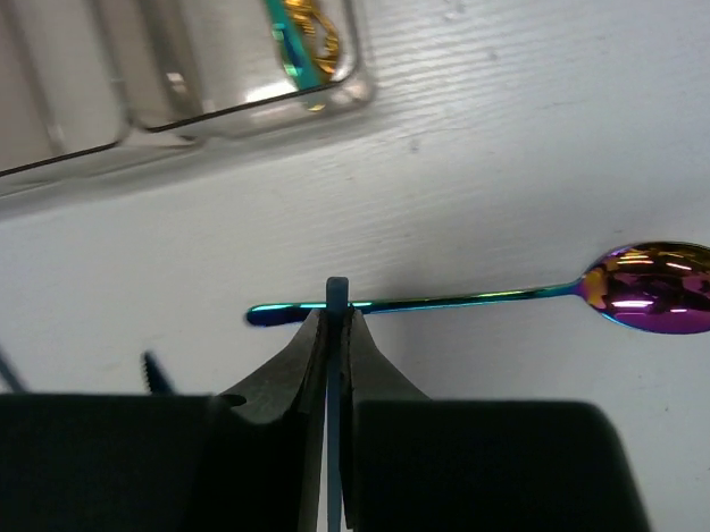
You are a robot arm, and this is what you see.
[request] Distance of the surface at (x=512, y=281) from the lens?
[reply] 19.9 centimetres
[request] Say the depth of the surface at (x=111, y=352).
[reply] 23.8 centimetres
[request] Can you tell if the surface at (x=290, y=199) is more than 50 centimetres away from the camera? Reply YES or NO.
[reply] NO
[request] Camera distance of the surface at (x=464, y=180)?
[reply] 19.2 centimetres
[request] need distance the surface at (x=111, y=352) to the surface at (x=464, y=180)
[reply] 20.2 centimetres
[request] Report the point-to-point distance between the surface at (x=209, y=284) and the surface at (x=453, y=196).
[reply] 12.4 centimetres
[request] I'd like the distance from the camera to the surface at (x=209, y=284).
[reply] 22.0 centimetres
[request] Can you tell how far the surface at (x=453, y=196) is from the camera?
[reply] 19.4 centimetres
